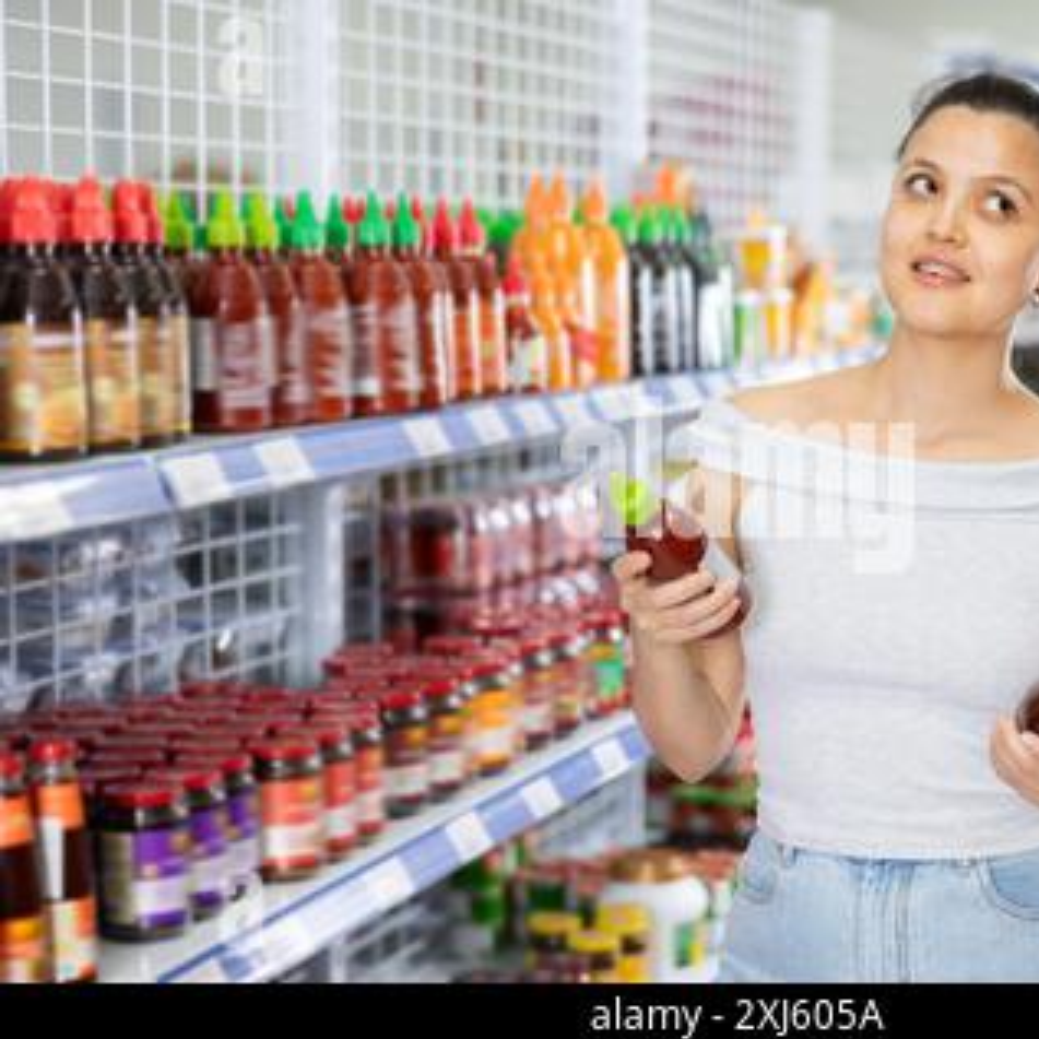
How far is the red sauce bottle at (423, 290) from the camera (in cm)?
332.8
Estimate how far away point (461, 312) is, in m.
3.461
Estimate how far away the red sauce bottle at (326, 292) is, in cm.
303.7
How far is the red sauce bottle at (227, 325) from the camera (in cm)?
282.4
